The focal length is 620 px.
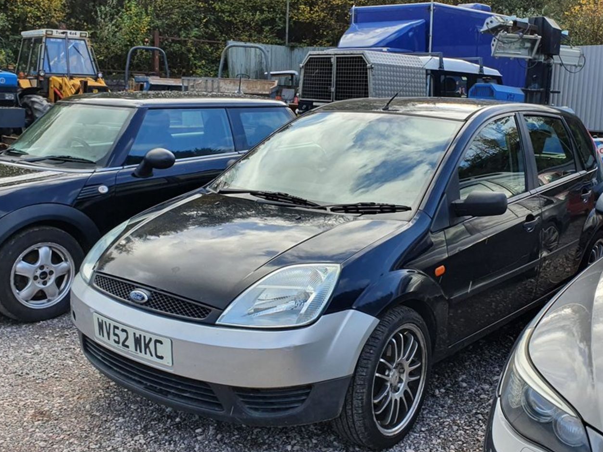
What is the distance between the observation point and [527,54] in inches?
452

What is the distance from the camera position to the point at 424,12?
1238 centimetres

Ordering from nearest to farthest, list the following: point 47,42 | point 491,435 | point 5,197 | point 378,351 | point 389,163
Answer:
point 491,435, point 378,351, point 389,163, point 5,197, point 47,42

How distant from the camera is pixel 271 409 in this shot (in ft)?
8.87

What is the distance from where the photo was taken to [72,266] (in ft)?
15.6

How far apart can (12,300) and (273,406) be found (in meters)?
2.58

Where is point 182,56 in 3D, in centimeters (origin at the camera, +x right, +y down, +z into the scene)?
(-479, -692, 2554)

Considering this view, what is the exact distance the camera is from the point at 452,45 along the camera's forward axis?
1257 cm

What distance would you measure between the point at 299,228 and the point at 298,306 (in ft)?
1.83

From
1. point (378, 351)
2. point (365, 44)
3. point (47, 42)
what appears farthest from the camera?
point (47, 42)

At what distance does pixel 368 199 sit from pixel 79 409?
190 cm

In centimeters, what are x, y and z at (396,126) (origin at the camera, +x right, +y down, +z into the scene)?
(59, -61, 376)

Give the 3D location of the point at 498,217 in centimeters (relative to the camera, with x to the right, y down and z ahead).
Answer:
(116, -5, 358)

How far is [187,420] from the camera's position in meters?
3.26

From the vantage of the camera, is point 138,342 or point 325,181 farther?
point 325,181

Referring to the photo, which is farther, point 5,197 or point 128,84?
point 128,84

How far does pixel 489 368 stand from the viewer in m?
3.80

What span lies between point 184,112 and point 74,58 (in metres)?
11.9

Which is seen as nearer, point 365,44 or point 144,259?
point 144,259

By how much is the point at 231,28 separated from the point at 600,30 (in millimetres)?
15336

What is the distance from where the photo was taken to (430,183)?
3.30 metres

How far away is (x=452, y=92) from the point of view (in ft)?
34.8

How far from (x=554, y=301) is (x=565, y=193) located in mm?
1923
